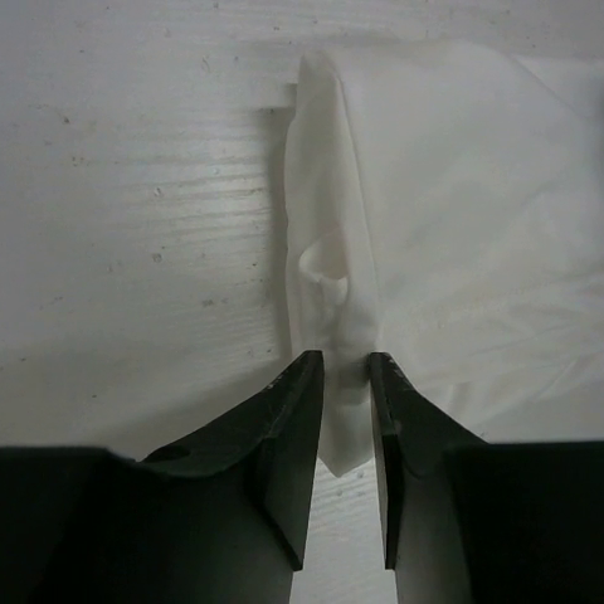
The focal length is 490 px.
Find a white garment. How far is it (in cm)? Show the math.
Location: (473, 239)
Edges: (446, 41), (494, 412)
Size in pixels = sqrt((494 - 446)^2 + (412 - 41)^2) = 374 px
True size ≈ 14.0 cm
Depth = focal length * true size / size in pixels = 490 * 14.0 / 374 = 18.3 cm
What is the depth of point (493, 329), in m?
0.193
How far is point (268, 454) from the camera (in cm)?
8.2
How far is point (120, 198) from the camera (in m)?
0.142
